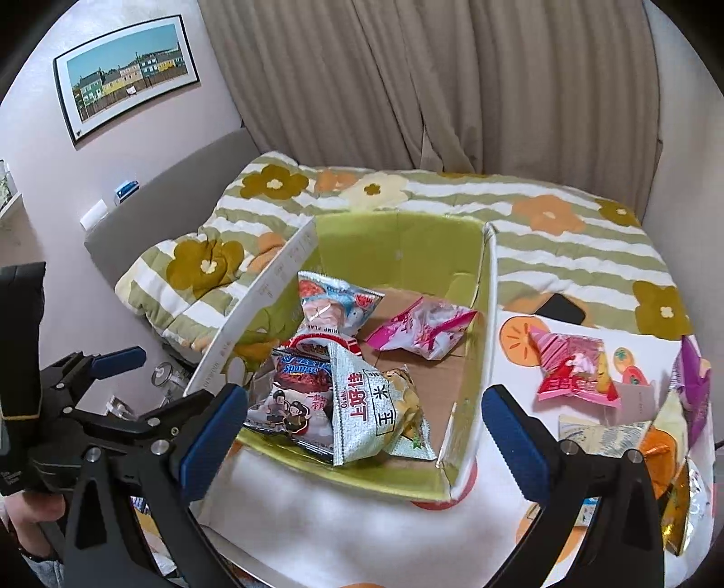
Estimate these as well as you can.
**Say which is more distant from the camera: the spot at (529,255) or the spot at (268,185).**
spot at (268,185)

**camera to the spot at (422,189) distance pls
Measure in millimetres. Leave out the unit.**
1036

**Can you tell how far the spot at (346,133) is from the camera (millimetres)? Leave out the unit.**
1246

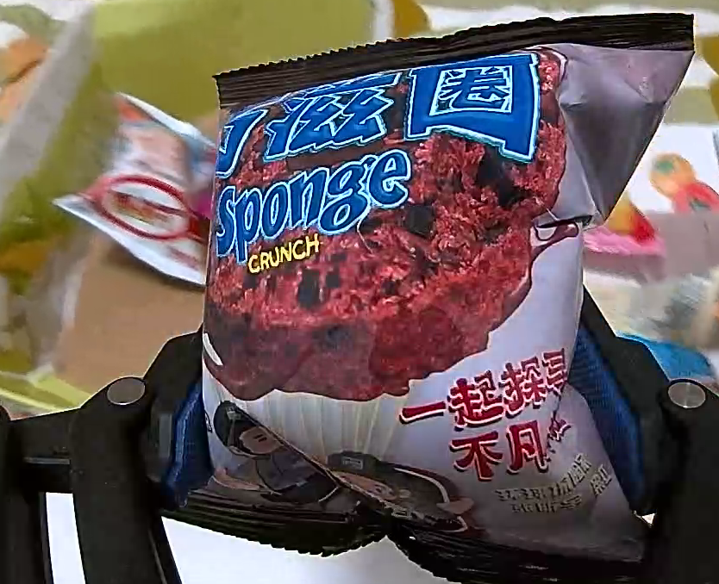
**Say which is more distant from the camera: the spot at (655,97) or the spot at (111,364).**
spot at (111,364)

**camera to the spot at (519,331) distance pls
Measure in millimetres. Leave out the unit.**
73

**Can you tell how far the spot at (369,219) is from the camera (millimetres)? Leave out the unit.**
76

